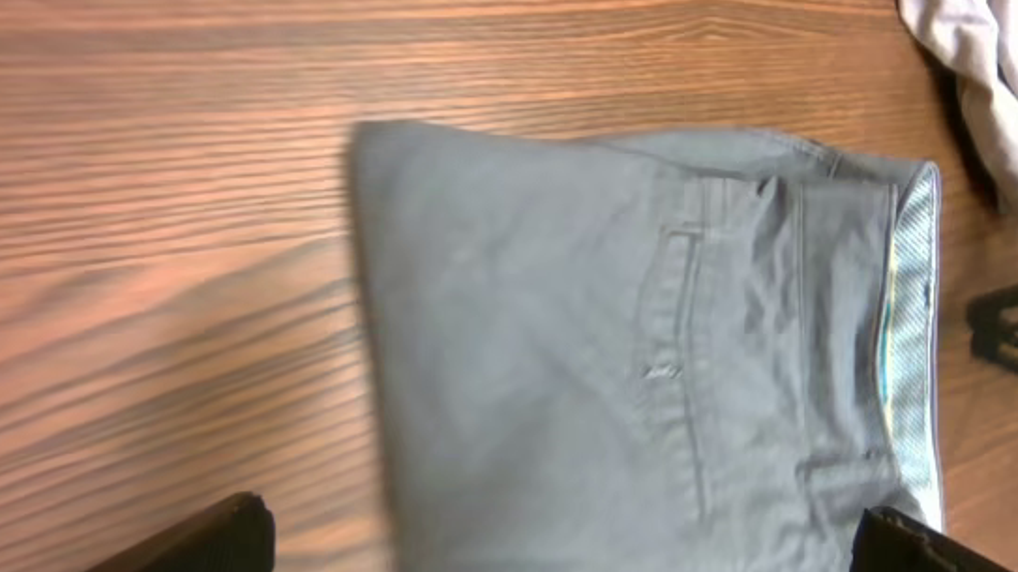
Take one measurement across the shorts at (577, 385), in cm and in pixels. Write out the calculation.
Real size ≈ 26.0 cm
Opposite edges: (375, 385), (934, 385)
Apparent size = 934 - 375 = 559 px
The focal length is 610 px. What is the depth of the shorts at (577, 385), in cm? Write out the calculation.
Distance = focal length * real size / apparent size = 610 * 26.0 / 559 = 28.4 cm
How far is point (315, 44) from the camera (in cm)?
26.0
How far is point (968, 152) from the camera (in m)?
0.403
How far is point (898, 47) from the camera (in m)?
0.383
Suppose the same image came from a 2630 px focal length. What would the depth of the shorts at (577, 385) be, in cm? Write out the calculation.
Distance = focal length * real size / apparent size = 2630 * 26.0 / 559 = 122.3 cm
